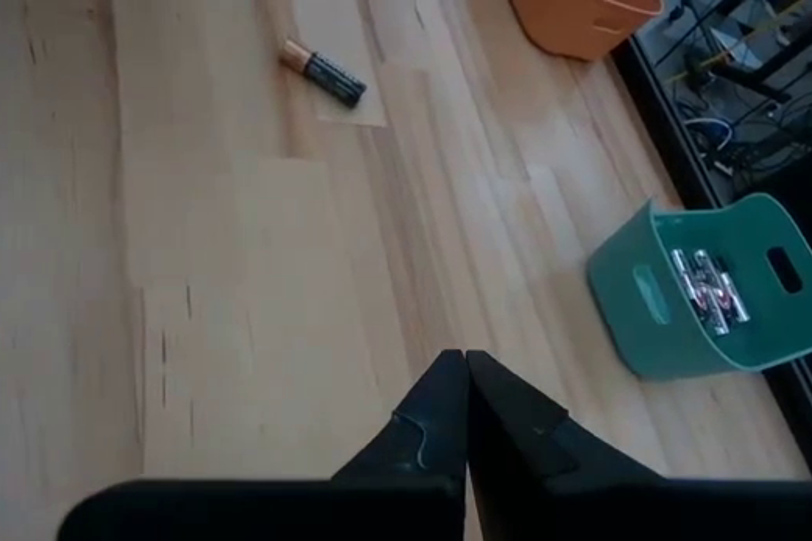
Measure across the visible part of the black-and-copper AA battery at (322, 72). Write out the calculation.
True size ≈ 4.7 cm
Opposite edges: (284, 46), (360, 98)
Size in pixels = √((360 - 284)² + (98 - 46)²) = 92 px
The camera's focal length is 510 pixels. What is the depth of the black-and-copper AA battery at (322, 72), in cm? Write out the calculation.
Depth = focal length · true size / size in pixels = 510 · 4.7 / 92 = 26.1 cm
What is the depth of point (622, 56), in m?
0.437
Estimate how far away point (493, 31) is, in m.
0.377
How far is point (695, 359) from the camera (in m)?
0.253
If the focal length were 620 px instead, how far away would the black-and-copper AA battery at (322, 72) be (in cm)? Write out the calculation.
Depth = focal length · true size / size in pixels = 620 · 4.7 / 92 = 31.7 cm
